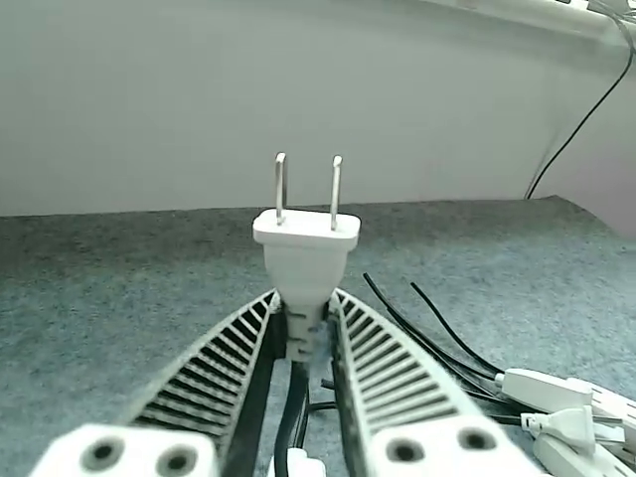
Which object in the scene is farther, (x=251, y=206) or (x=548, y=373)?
(x=251, y=206)

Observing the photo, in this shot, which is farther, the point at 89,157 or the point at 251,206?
the point at 251,206

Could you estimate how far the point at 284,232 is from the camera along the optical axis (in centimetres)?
10.5

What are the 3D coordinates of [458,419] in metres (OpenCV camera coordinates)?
(0.025, 0.032, 0.079)

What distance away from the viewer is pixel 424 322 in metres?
0.381

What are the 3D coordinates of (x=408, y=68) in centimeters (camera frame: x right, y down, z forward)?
(10.1, -19.0, 50.0)

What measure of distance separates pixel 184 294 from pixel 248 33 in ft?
0.806

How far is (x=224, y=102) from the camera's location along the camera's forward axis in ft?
1.443

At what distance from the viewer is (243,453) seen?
0.088 meters

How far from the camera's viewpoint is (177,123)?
1.417ft

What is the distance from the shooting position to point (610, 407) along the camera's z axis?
11.64 inches

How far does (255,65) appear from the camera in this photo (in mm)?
434

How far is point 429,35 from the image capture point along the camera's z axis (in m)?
0.490

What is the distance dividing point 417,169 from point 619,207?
47.0cm

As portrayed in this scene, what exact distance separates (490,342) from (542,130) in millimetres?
390

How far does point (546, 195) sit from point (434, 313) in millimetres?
423

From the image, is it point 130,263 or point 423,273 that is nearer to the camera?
point 130,263

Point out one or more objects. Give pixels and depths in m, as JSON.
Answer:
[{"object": "pale wall", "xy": [179, 89], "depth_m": 0.417}, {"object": "white two-prong plug", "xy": [305, 243], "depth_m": 0.106}]
